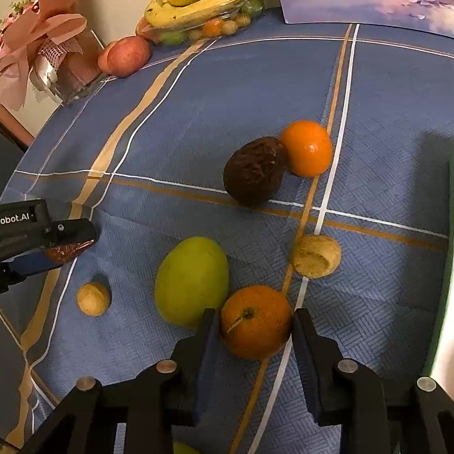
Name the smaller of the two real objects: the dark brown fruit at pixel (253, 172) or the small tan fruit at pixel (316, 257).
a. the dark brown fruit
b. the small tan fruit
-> b
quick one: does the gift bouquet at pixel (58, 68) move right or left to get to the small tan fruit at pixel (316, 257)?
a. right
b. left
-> a
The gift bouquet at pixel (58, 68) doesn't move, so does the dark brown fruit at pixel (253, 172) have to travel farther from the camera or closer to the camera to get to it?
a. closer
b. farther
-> b
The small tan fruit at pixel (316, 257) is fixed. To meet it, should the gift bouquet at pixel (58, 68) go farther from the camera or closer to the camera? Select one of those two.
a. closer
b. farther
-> a
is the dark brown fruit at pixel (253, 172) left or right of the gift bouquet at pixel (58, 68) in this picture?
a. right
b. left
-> a
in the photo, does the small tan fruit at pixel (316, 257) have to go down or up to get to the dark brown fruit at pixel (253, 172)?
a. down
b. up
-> b
